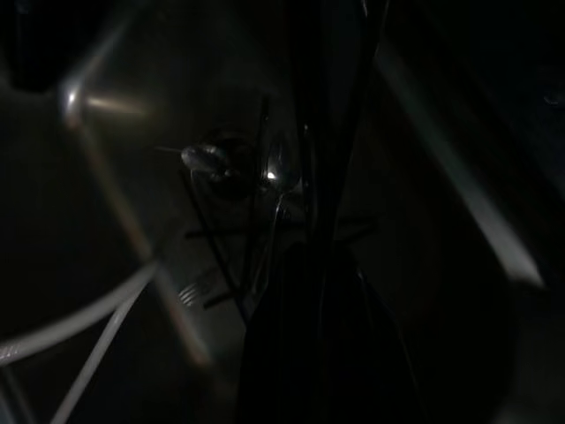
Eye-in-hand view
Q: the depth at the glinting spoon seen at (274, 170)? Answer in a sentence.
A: It's 38.9 cm away.
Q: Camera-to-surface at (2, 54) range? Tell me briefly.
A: Looks like 37.0 cm.
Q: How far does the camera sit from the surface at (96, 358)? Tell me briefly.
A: Looks like 31.2 cm.
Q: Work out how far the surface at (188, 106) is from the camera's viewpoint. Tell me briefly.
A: About 42.8 cm.
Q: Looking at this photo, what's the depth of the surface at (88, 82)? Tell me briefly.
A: Looks like 44.7 cm.
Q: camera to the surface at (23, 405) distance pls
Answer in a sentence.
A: The surface at (23, 405) sits about 27.3 cm away.
